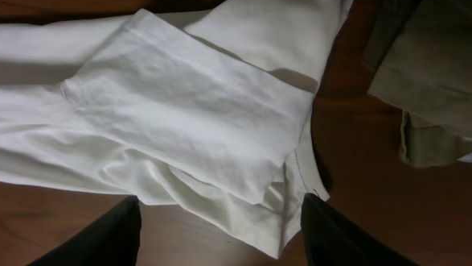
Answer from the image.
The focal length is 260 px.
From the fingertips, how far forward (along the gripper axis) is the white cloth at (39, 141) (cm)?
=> 15.5
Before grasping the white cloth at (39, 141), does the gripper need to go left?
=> yes
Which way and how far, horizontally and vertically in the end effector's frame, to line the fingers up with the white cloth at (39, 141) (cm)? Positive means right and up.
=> -18.1, -5.7
